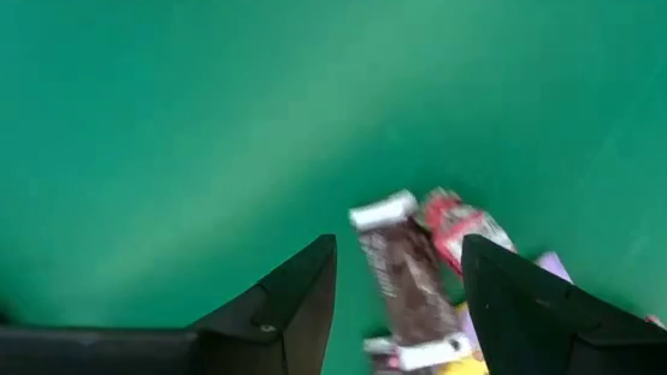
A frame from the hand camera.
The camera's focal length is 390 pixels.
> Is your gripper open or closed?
Your gripper is open, with a gap between its two fingers.
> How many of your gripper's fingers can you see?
Two fingers.
> How far is point (114, 298) from the dark candy near (406, 293) in mm?
151 mm
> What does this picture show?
A black two-fingered gripper is over a green surface where a few small, colorful wrapped items, including a brown one with white ends and a red one, lie close together.
> Camera distance of point (139, 132) in mm?
196 mm
